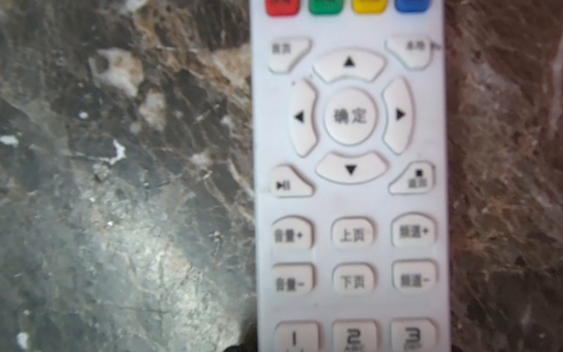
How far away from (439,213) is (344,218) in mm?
24

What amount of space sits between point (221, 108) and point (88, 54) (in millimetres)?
43

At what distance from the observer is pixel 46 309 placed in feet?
0.366

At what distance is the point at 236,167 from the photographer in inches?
3.91

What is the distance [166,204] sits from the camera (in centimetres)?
10.4

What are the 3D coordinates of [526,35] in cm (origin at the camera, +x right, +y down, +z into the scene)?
(7.4, -4.0, 8.2)

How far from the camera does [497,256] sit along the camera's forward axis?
0.084 metres

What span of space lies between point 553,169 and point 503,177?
16 millimetres

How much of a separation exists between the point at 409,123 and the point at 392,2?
28mm

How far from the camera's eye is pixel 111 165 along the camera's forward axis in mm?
107

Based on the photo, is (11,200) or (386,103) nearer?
(386,103)

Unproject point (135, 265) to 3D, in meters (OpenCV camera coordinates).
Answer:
(-0.044, 0.026, 0.106)

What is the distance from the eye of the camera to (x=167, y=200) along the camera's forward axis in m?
0.104

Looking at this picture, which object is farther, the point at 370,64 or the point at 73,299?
the point at 73,299

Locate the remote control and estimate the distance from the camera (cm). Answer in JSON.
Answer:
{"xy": [350, 117], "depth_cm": 7.5}

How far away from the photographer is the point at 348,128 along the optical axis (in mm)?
75

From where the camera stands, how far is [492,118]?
84 millimetres
